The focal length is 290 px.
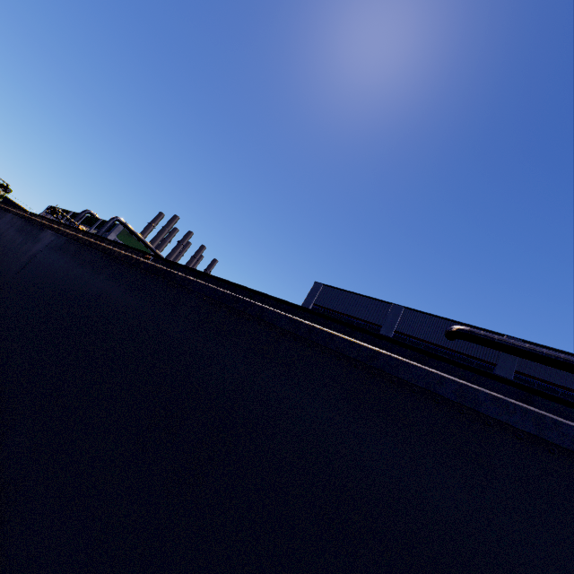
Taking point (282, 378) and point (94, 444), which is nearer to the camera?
point (282, 378)

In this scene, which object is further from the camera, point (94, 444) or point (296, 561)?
point (94, 444)

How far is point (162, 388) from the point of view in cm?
232

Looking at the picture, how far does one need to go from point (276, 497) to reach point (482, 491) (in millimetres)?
1023

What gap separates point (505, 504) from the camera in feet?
4.13

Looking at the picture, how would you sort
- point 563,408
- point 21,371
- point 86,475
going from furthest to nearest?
point 21,371 > point 86,475 > point 563,408

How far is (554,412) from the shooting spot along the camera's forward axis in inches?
54.9

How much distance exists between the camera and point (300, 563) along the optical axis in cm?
141

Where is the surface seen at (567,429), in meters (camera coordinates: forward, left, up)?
(1.31, -1.28, -0.65)

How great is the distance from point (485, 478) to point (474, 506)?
0.43 feet

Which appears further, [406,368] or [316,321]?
[316,321]

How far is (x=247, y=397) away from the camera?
2.00 meters

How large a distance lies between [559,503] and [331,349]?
1227mm

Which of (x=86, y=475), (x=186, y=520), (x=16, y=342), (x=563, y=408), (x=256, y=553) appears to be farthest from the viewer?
(x=16, y=342)

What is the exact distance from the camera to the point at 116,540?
1800mm

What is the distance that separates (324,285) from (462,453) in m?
27.7

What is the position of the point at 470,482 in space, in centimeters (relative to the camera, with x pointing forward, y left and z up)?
(134, -86, -91)

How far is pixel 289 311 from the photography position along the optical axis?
232 cm

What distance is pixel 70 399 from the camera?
105 inches

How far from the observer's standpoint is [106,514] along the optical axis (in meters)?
1.92

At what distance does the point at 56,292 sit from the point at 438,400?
15.3ft

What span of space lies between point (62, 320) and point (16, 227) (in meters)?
4.68

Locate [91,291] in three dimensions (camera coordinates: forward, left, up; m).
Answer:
(3.60, 2.46, -0.06)
